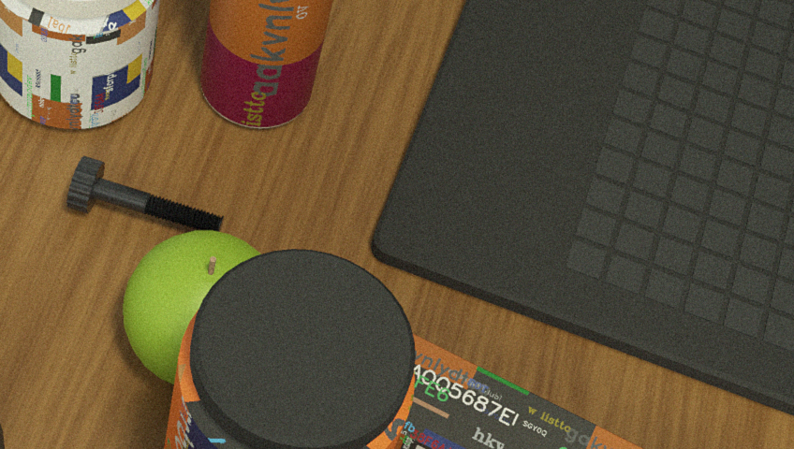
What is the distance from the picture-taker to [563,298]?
747 millimetres

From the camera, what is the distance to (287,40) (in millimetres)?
724

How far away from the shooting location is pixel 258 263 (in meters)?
0.567

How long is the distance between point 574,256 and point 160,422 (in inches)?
7.97

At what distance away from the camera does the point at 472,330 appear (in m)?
0.743

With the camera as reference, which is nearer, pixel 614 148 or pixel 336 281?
pixel 336 281

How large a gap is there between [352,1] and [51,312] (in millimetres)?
231

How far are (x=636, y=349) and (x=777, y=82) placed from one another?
181 millimetres

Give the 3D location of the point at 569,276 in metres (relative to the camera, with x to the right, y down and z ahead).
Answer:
(0.078, 0.023, 0.754)

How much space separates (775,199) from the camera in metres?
0.798

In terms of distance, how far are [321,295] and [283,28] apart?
0.188m

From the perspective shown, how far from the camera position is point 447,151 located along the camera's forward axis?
2.557 feet

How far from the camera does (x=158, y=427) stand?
690 millimetres

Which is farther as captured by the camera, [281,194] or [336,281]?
[281,194]

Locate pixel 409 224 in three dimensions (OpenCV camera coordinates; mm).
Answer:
(6, 0, 753)

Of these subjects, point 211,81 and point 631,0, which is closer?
point 211,81

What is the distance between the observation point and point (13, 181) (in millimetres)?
741
